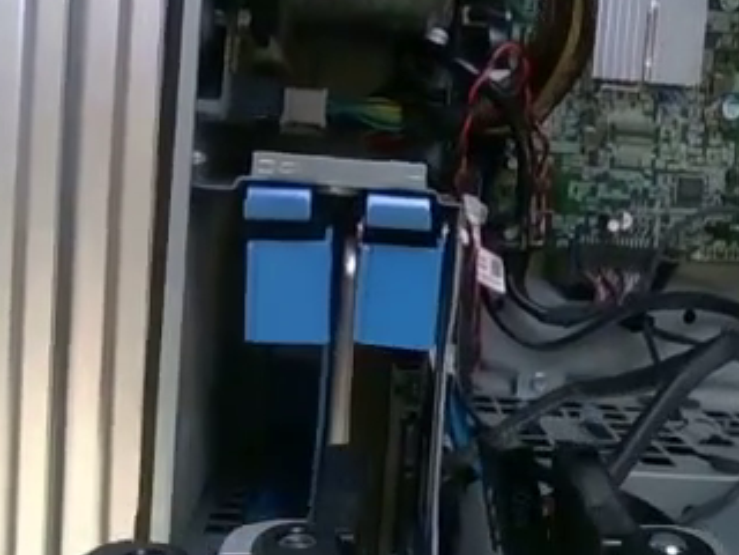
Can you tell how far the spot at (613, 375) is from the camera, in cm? Somewhere near 38.4 centimeters.
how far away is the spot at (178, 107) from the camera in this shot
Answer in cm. It's roughly 21.4 centimeters from the lens.
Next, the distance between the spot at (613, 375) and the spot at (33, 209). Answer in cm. That's roughly 25.3 centimeters.
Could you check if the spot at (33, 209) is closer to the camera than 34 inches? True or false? True.
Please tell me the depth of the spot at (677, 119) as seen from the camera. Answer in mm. That's 365 millimeters.
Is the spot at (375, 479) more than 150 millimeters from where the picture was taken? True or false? True.
